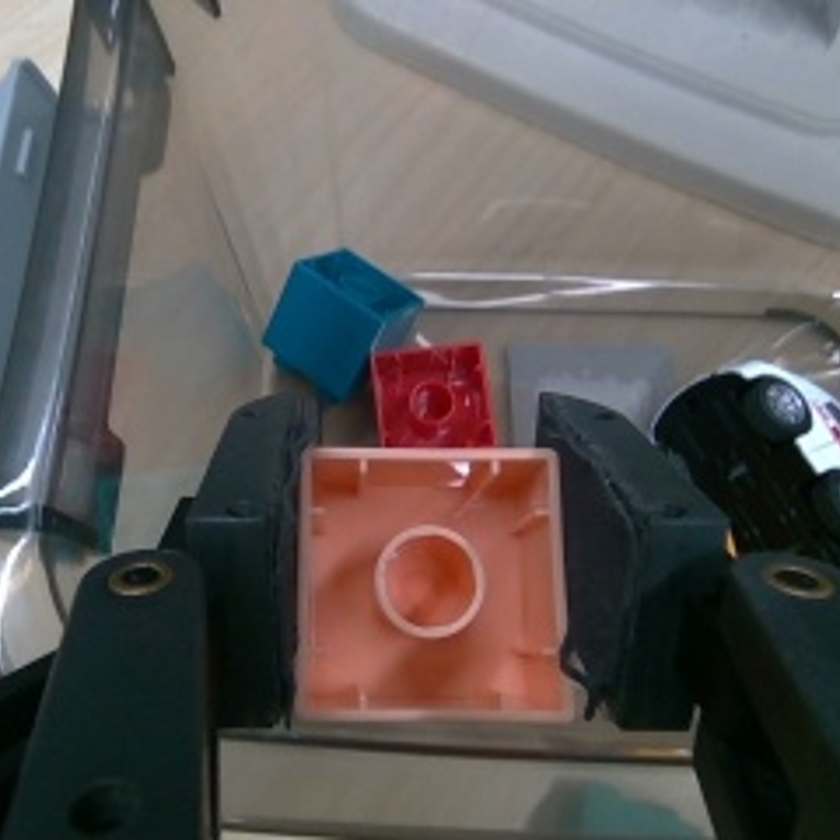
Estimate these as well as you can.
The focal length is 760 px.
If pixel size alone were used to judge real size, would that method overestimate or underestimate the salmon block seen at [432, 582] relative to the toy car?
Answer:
Overestimate
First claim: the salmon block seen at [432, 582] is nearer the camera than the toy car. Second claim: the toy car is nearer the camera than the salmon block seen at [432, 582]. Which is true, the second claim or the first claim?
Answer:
The first claim
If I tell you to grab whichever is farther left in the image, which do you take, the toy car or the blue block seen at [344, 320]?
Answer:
The blue block
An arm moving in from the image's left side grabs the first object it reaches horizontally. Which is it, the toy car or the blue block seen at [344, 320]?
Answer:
The blue block
